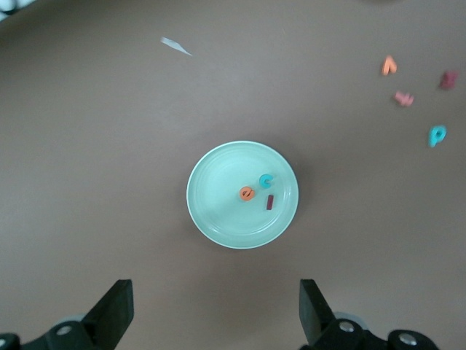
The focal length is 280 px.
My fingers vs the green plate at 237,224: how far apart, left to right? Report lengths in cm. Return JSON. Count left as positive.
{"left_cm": -1.3}
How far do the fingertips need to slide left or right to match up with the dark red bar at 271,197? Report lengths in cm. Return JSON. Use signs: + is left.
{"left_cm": -7.5}
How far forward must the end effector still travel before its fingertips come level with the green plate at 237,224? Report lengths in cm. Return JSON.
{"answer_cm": 36.0}
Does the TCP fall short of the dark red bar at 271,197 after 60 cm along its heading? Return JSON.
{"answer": false}
